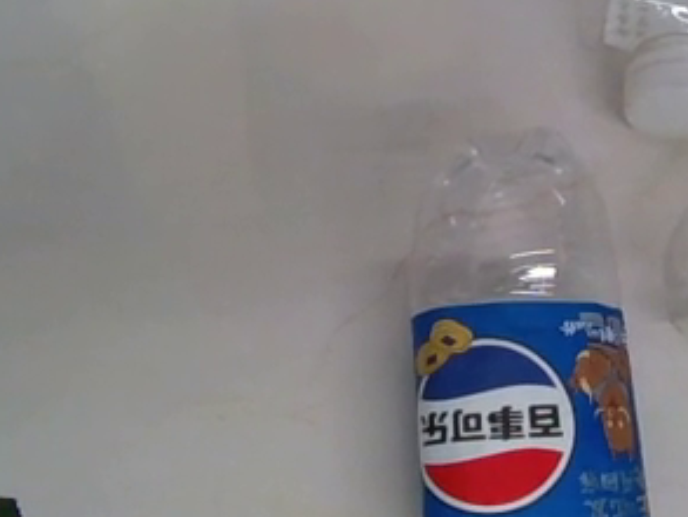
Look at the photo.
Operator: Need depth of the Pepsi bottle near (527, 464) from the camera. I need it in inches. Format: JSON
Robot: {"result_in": 10.9}
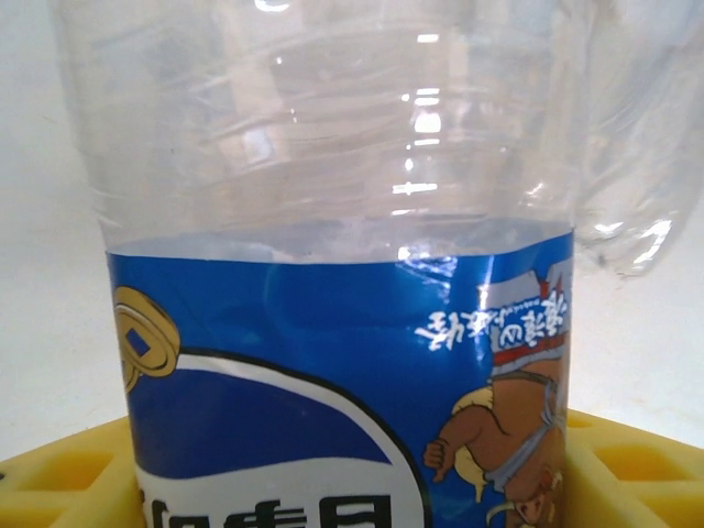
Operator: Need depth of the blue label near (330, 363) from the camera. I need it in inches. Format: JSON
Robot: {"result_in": 2.1}
